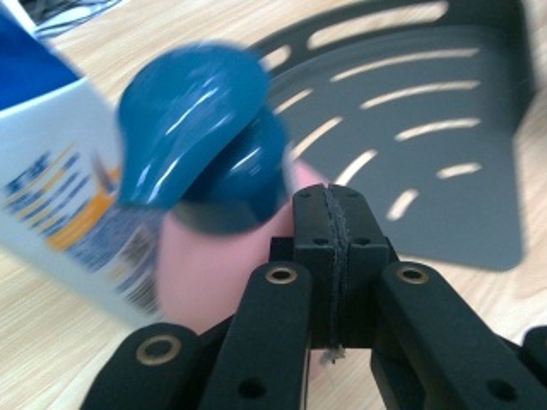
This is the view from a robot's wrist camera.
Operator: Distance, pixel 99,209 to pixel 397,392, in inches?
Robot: Just about 4.5 inches.
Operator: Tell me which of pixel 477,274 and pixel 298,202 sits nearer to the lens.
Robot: Pretty sure it's pixel 298,202.
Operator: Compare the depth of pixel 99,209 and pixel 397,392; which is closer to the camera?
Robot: Pixel 397,392, I think.
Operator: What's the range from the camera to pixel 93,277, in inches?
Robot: Pixel 93,277 sits about 5.8 inches away.
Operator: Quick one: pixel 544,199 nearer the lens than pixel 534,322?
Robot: No.
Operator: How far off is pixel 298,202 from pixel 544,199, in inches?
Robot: ~7.4 inches
